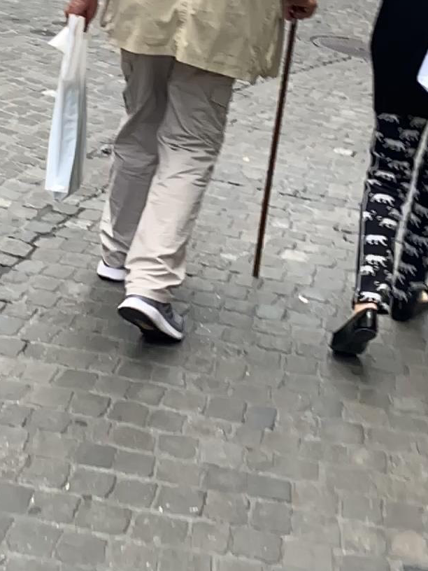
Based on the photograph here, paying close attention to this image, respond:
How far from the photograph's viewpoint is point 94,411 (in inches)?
104

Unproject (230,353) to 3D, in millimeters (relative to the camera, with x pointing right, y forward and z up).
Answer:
(44, 3018, -180)

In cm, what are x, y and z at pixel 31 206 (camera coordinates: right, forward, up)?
(-62, 379, 27)

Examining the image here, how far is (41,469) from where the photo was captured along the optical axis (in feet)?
7.89

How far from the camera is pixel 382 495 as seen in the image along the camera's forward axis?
2.48 m

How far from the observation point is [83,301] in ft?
10.5

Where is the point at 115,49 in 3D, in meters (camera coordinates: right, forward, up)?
(-0.26, 2.88, 0.62)

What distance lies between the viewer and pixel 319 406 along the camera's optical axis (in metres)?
2.81

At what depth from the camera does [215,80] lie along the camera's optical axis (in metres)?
2.95

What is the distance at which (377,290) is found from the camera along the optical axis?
298 centimetres

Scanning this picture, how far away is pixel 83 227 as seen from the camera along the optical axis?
12.0 feet

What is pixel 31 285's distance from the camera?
3.23 metres
